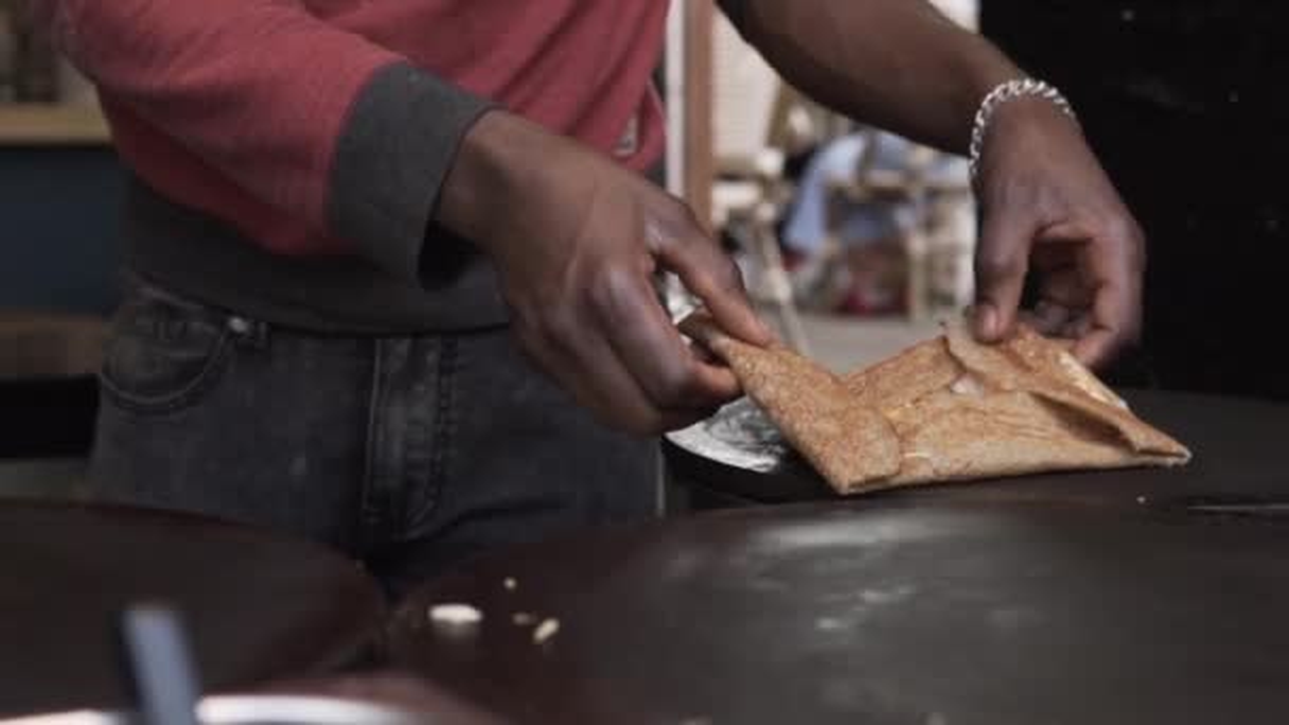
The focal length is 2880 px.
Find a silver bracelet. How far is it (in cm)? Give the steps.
Pixel: (1005, 96)
Opposite edges: (972, 136), (1050, 85)
Span in pixels = sqrt((1050 - 972)^2 + (136 - 85)^2) = 93 px
Actual span: about 5.5 cm
Distance from the camera = focal length * actual span / span in pixels = 2880 * 5.5 / 93 = 170.3 cm
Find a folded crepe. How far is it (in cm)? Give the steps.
Pixel: (944, 412)
Opposite edges: (681, 327), (1190, 454)
Span in pixels = sqrt((1190 - 681)^2 + (454 - 327)^2) = 525 px
Actual span: about 28.2 cm
Distance from the camera = focal length * actual span / span in pixels = 2880 * 28.2 / 525 = 154.7 cm
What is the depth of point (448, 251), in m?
1.418
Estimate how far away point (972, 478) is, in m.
1.513
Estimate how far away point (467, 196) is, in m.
1.371
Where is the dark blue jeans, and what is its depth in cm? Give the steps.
Pixel: (355, 439)
Opposite edges: (104, 397), (656, 486)
Span in pixels = sqrt((656 - 104)^2 + (486 - 397)^2) = 559 px
Actual span: about 32.4 cm
Distance from the camera = focal length * actual span / span in pixels = 2880 * 32.4 / 559 = 166.9 cm
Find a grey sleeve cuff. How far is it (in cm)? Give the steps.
Pixel: (397, 164)
Opposite edges: (367, 257), (425, 73)
Span in pixels = sqrt((425 - 367)^2 + (257 - 73)^2) = 193 px
Actual span: about 9.2 cm
Distance from the camera = focal length * actual span / span in pixels = 2880 * 9.2 / 193 = 137.3 cm
